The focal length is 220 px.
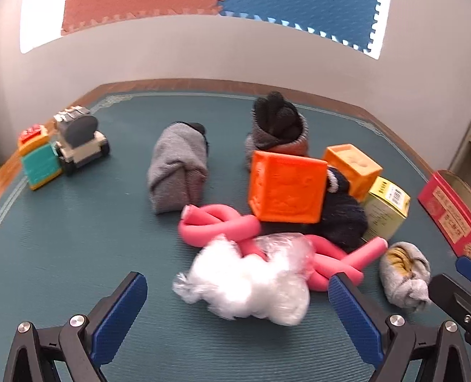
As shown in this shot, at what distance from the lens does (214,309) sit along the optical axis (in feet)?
0.405

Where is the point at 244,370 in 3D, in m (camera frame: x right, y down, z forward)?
(0.005, 0.109, 0.102)

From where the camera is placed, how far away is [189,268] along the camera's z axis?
0.513ft

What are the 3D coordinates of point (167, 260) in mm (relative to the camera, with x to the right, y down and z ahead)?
(-53, 53, 158)

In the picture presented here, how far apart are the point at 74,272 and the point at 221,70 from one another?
695 millimetres

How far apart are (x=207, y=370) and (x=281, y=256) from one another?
0.287ft

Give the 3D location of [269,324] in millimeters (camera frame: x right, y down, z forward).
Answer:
(23, 90, 128)

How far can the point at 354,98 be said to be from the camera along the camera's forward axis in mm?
719

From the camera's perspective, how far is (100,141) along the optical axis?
9.14 inches

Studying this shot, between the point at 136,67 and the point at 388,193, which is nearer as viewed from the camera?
the point at 388,193

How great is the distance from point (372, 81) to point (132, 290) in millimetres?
956

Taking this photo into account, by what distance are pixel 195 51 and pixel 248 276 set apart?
0.706m

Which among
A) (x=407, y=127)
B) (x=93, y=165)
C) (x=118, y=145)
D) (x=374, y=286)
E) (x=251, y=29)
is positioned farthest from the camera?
(x=407, y=127)

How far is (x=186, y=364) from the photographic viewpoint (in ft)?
0.333

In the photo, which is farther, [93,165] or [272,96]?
[93,165]

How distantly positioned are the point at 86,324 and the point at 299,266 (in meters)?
0.121

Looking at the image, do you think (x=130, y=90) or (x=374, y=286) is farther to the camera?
(x=130, y=90)

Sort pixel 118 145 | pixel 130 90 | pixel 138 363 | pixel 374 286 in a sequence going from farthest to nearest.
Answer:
pixel 130 90, pixel 118 145, pixel 374 286, pixel 138 363

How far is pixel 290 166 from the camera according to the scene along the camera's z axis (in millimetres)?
161

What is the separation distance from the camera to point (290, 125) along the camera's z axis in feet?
0.638

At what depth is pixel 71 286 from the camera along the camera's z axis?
0.407ft

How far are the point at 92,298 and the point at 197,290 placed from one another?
0.083 meters

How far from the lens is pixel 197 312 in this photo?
0.130 metres
